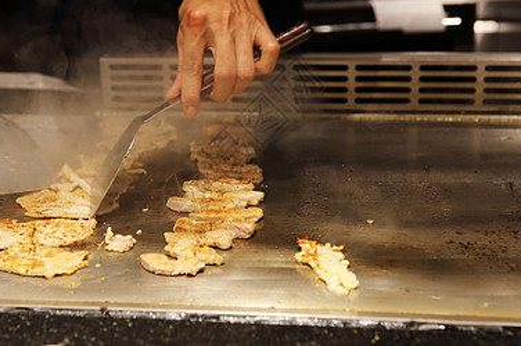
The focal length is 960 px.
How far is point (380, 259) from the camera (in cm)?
73.6
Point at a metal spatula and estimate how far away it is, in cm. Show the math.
Location: (137, 122)
Opposite edges: (90, 191), (306, 22)
Size in the image = √((306 − 90)² + (191 − 22)²) = 274 px
Actual size ≈ 24.3 cm
Distance = focal length × actual size ÷ size in the image = 960 × 24.3 ÷ 274 = 85.1 cm
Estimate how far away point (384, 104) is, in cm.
105.1
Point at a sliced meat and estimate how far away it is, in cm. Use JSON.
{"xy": [35, 260], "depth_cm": 73.3}
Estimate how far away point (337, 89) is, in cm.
109.0
